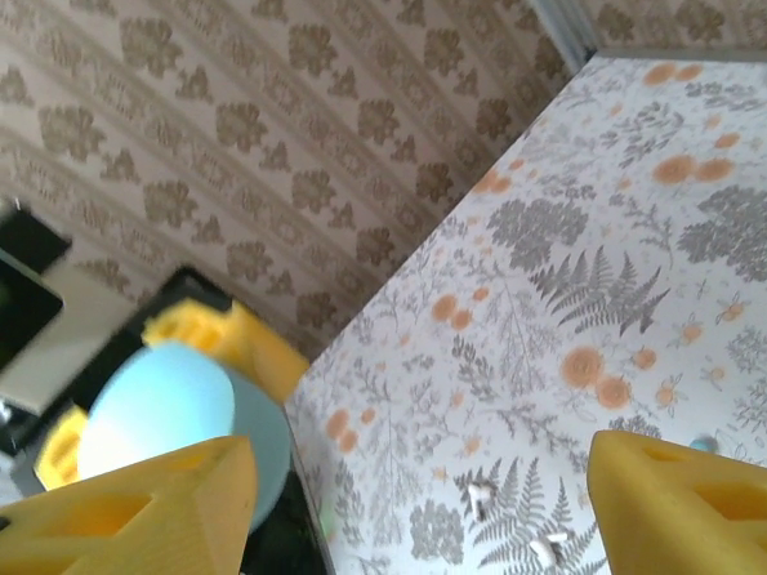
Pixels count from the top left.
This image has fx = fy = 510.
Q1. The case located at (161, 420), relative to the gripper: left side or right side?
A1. left

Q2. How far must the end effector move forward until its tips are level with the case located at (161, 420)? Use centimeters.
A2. 2.1 cm

